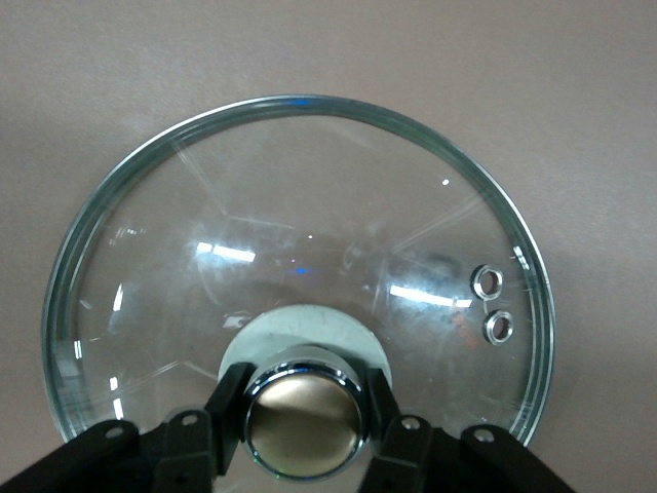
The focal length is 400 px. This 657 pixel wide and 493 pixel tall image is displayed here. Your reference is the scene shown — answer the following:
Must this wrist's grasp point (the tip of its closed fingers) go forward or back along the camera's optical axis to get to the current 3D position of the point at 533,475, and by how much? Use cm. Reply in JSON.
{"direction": "back", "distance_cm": 7.1}

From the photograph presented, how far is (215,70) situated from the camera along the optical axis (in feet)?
0.588

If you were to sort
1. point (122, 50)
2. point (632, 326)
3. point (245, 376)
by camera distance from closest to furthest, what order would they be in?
point (245, 376) < point (122, 50) < point (632, 326)

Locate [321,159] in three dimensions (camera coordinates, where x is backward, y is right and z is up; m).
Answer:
(-0.186, -0.005, 0.043)

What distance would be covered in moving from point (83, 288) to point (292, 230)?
10.3 cm

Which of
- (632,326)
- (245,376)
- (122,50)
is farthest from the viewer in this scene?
(632,326)

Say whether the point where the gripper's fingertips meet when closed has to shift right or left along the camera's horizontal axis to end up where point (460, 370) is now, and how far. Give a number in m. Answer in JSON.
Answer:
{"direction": "right", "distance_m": 0.076}

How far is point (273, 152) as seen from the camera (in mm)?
185

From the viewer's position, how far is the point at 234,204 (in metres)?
0.187

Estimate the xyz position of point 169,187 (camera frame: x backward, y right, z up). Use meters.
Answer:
(-0.185, -0.076, 0.030)

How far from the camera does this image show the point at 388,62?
0.593 ft

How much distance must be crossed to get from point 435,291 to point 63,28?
0.208 m

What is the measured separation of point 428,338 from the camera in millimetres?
198

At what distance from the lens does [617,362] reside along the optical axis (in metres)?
0.204

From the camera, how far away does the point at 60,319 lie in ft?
0.615

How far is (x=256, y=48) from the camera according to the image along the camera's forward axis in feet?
0.585

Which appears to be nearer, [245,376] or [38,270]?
[245,376]

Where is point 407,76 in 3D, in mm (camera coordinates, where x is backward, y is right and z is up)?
(-182, 35, 80)

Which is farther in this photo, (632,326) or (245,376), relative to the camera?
(632,326)

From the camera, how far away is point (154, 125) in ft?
0.596

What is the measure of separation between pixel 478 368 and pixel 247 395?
123 mm

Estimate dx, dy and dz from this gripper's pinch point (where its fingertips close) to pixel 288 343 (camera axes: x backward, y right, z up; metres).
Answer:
(0.005, -0.007, 0.025)

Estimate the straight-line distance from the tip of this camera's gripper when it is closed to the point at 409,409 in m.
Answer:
0.066

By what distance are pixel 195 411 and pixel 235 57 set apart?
0.486 ft

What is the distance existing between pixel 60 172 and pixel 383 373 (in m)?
0.171

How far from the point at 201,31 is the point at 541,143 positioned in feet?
0.542
